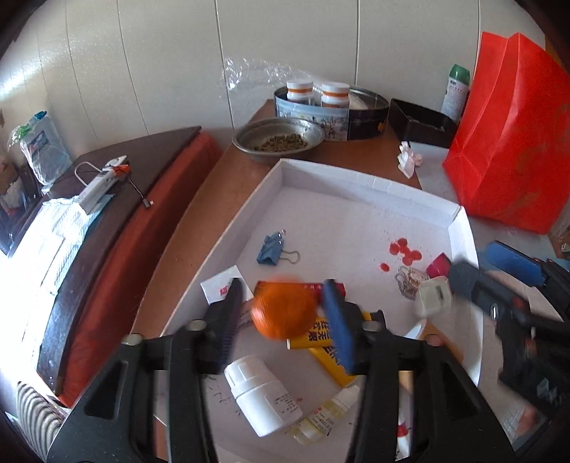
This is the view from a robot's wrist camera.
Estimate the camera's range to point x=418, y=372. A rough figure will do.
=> Approx. 5 cm
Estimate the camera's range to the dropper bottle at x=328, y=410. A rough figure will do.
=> Approx. 12 cm
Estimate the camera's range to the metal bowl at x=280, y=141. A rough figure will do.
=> Approx. 38 cm
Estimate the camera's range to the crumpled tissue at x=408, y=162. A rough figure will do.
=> Approx. 31 cm
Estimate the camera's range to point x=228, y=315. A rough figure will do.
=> Approx. 9 cm
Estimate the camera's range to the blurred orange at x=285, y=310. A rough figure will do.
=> Approx. 10 cm
